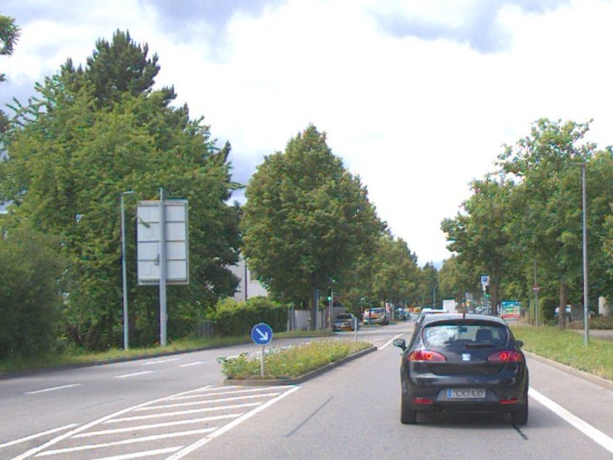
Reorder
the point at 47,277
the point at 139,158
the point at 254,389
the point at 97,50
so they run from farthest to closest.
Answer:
the point at 97,50 > the point at 139,158 > the point at 47,277 > the point at 254,389

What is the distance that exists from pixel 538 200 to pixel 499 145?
4281mm

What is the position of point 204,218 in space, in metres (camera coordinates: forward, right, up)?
(61.57, -4.99, 0.49)

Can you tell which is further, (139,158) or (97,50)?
(97,50)

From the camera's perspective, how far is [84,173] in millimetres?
58167

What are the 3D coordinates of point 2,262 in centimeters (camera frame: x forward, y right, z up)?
(3234, -771, -83)

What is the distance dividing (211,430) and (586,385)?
10.6 meters

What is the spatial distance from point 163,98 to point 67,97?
6737 millimetres

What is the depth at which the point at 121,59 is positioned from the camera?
66036mm

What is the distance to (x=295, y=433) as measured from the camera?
1476 cm

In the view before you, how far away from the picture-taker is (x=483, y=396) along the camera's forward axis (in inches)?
596

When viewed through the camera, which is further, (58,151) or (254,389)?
(58,151)

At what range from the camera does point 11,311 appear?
3420 cm

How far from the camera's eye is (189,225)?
179ft

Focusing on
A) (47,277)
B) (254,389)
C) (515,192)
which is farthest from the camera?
(515,192)

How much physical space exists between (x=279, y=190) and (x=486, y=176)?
59.5 feet

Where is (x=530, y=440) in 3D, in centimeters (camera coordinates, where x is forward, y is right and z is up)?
(1382, 257, -231)

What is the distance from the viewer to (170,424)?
16202mm

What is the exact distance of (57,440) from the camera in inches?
569

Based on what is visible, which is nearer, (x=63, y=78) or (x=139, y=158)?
(x=139, y=158)

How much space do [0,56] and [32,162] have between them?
31.8 meters

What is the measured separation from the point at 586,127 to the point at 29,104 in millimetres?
28449

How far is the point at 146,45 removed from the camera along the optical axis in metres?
67.8
